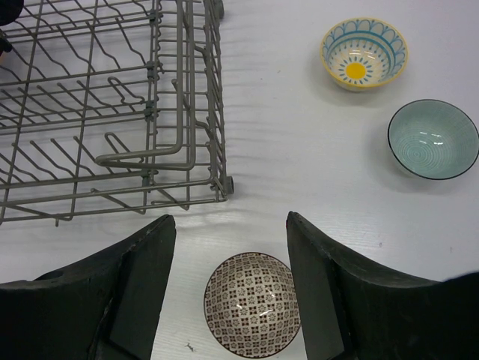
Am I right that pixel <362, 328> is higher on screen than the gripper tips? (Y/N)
N
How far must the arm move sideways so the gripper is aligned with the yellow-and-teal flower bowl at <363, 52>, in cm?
Right: 20.2 centimetres
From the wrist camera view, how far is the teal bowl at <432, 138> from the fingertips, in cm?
38.6 centimetres
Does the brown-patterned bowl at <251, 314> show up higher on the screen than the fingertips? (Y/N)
N
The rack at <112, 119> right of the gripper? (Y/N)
N
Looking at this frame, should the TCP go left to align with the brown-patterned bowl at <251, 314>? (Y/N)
N
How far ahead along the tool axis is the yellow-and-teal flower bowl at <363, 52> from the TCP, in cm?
37.8 centimetres
